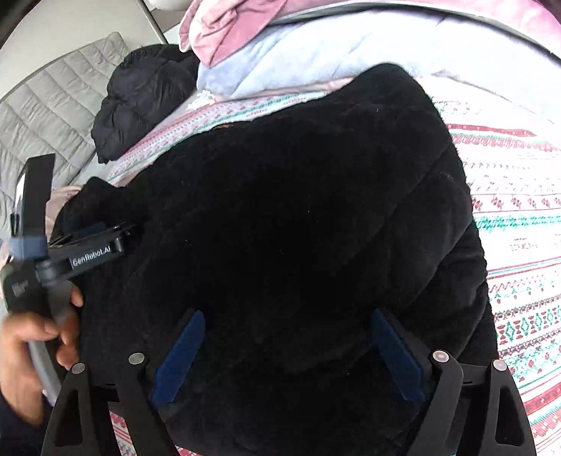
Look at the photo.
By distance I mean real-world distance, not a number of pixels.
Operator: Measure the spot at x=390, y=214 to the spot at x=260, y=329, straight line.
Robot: 8.9 cm
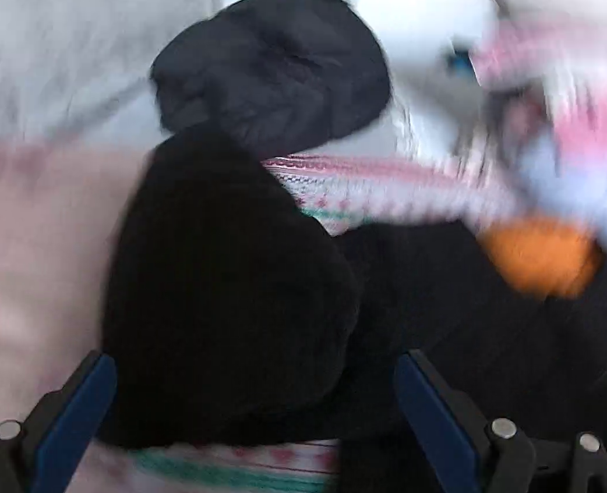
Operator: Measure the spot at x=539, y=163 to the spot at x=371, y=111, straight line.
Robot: 29.9 cm
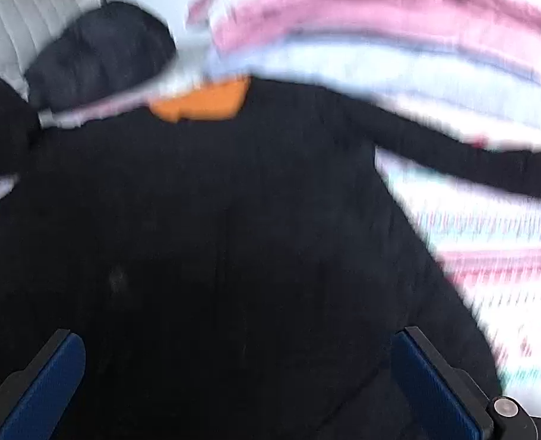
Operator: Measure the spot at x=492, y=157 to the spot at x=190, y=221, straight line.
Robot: 43.0 cm
